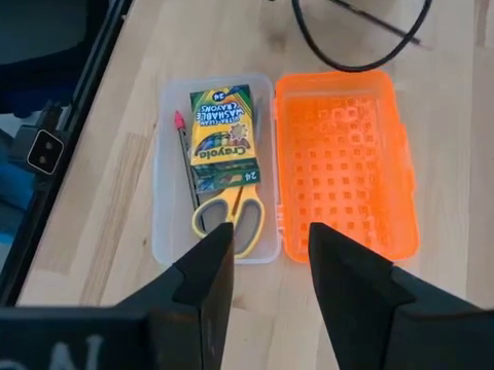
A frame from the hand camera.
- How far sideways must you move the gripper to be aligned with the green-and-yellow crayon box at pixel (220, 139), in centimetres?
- Around 3.1 cm to the left.
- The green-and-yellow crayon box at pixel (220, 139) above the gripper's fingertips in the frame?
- Yes.
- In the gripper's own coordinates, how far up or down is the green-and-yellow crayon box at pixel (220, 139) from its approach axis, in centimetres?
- It's 2.5 cm down.
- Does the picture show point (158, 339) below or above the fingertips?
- In the picture, point (158, 339) is below the fingertips.
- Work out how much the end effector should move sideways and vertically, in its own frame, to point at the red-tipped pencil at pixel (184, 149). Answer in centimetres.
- It's 7.6 cm to the left and 4.5 cm down in the gripper's frame.
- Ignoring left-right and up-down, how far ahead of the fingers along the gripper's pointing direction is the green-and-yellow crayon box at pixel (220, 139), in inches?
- Roughly 10.4 in.
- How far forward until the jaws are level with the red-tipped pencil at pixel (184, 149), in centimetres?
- About 29.7 cm.
